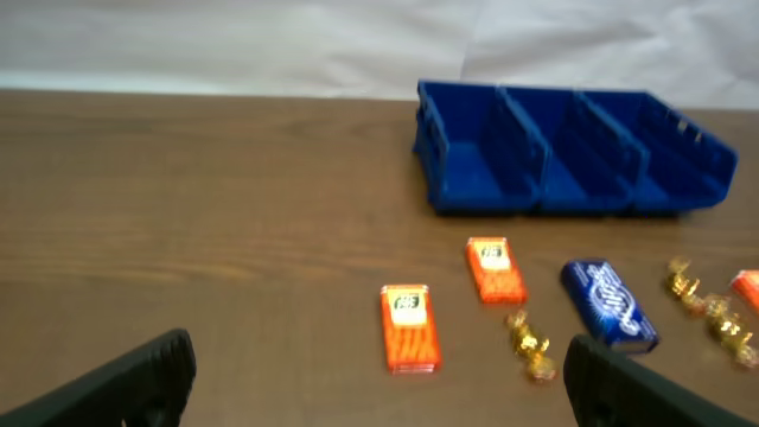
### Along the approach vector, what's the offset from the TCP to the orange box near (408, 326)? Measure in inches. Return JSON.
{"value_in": 5.9}

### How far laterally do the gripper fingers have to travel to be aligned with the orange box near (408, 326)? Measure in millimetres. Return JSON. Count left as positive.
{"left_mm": -18}

